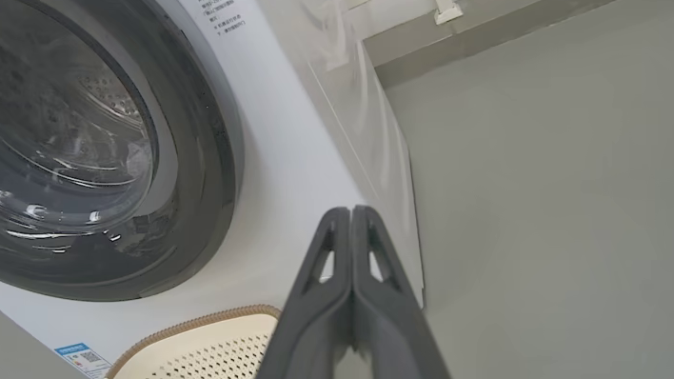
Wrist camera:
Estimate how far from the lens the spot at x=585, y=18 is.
around 1.061 metres
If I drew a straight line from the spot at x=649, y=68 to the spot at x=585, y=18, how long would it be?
around 0.304 metres
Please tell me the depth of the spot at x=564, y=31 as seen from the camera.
around 1.057 metres
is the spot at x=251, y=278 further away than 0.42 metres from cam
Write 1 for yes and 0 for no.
1
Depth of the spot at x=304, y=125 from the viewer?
around 0.458 metres
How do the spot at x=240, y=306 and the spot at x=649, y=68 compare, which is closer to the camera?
the spot at x=240, y=306
